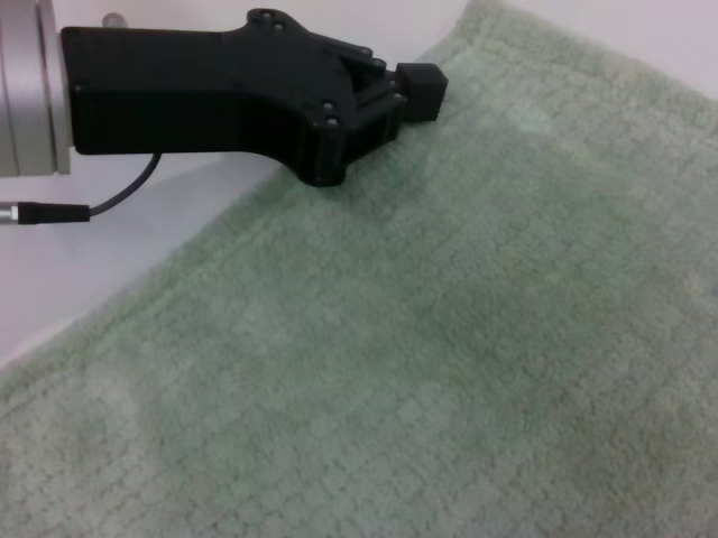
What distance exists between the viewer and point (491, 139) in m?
0.289

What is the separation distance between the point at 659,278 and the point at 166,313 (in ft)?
0.615

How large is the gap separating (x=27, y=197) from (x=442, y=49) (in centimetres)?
21.1

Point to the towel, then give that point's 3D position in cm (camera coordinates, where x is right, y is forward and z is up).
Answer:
[449,337], at (3.0, 24.5, -2.4)

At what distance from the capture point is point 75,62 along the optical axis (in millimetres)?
224

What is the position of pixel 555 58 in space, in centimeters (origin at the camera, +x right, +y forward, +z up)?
(8.3, 30.2, 9.4)

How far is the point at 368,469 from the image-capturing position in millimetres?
225

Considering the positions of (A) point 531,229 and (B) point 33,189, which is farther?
(B) point 33,189

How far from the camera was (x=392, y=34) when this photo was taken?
0.341 m

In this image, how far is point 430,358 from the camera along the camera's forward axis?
242mm

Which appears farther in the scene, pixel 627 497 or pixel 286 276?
pixel 286 276

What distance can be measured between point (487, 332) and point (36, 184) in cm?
23.2

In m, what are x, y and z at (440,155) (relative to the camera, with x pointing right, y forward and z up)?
(0.031, 0.290, 0.049)

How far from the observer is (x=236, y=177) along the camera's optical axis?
30.9cm

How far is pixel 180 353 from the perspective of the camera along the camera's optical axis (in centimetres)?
26.4

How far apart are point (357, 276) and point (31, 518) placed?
14.4 cm

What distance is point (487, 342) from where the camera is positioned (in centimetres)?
24.1

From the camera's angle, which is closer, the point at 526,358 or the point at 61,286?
the point at 526,358
